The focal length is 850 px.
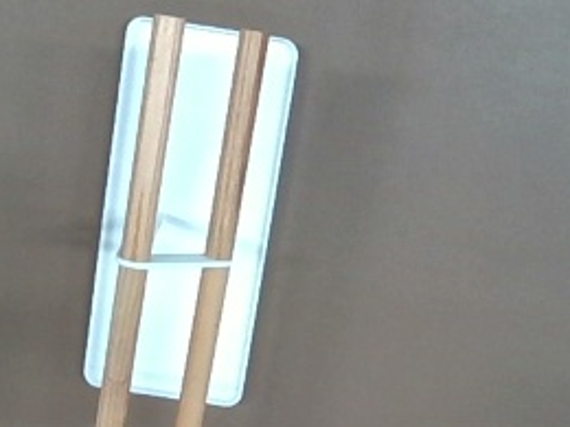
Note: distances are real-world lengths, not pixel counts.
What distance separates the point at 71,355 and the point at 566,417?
13.24 inches

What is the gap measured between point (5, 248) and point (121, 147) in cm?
10.3

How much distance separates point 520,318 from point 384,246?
10.3 centimetres

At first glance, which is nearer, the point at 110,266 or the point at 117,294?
the point at 117,294

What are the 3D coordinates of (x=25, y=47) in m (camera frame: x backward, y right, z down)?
(-0.521, -0.162, -0.103)

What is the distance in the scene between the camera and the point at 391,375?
57.1 centimetres

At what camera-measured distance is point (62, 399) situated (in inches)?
22.07

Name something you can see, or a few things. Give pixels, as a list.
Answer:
- rack [187, 248]

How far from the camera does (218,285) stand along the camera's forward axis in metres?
0.450

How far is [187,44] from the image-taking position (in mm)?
519

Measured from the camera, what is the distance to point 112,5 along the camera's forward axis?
0.520 meters

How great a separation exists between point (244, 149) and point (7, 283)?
0.692ft

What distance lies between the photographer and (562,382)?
57.9cm

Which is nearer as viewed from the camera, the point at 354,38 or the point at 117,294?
the point at 117,294

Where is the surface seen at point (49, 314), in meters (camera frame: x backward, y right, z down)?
(-0.550, -0.156, 0.067)

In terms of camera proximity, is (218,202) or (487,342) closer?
(218,202)

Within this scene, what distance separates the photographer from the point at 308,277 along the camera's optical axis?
55.6cm

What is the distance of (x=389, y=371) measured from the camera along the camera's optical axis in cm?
57.1
